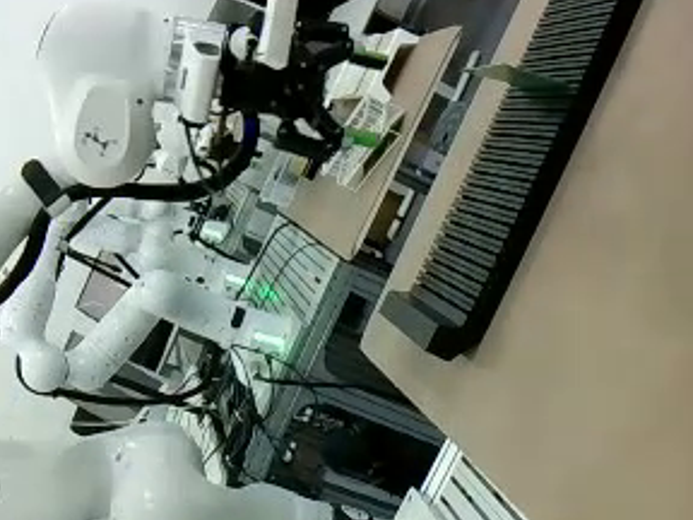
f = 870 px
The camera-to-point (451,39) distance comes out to 2.05 meters.
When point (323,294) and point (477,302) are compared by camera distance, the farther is point (323,294).
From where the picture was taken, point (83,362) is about 1.96 meters away.
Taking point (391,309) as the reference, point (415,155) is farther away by 1.24 meters.
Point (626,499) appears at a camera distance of 0.54 meters.
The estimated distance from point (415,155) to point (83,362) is 0.98 meters.
